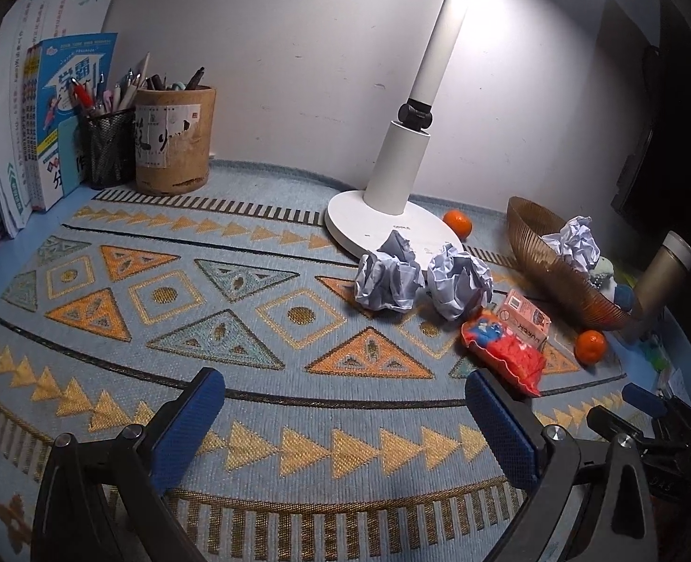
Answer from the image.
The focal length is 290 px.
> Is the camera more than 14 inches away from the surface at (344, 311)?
No.
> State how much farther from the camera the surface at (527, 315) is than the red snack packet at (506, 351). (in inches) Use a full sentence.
Relative to the red snack packet at (506, 351), the surface at (527, 315) is further back by 1.8 inches.
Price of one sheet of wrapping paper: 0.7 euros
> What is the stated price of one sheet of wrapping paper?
0.7 euros
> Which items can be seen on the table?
Books, pen holders, a lamp, crumpled paper, a bowl, small orange fruits, a red packet and a small box.
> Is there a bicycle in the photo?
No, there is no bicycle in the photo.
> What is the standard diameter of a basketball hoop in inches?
18 inches
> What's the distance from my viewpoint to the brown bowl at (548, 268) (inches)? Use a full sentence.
The brown bowl at (548, 268) is at a depth of 10.3 inches.
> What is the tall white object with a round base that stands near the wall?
It is a desk lamp.
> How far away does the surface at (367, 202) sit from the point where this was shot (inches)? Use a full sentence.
The surface at (367, 202) lies at roughly 12.8 inches from the camera.
